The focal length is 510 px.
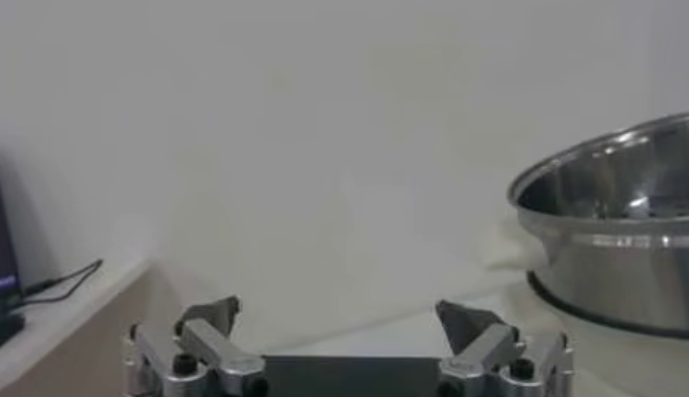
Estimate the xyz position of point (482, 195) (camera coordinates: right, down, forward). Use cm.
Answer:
(19.9, -0.5, 74.9)

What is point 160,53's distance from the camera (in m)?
0.746

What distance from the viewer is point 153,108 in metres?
0.761

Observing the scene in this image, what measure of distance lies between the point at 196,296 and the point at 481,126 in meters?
0.504

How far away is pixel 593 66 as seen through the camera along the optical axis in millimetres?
703

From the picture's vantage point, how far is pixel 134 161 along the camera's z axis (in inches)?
30.56

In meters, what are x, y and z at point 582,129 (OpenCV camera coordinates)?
(0.329, -0.095, 0.721)

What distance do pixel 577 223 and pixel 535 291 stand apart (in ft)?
0.332

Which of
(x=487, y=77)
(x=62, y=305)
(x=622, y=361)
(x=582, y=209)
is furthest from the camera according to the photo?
(x=487, y=77)

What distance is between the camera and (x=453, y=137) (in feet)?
2.422

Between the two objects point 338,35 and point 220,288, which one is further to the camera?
point 220,288

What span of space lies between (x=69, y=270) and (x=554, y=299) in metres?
0.738

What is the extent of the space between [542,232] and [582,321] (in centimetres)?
6.6

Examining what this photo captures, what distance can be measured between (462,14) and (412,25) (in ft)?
0.227

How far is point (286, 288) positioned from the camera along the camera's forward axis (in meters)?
0.793

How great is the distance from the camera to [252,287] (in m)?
0.797

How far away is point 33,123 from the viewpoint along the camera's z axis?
776mm

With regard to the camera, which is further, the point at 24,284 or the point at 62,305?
the point at 24,284

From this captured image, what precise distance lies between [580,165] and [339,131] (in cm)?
34.1

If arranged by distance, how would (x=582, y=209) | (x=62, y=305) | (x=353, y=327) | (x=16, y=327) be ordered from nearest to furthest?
(x=582, y=209)
(x=16, y=327)
(x=62, y=305)
(x=353, y=327)

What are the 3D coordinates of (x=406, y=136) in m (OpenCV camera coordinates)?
(0.089, -0.090, 0.743)

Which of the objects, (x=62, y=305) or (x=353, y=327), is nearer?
(x=62, y=305)

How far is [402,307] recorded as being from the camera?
78.3 cm
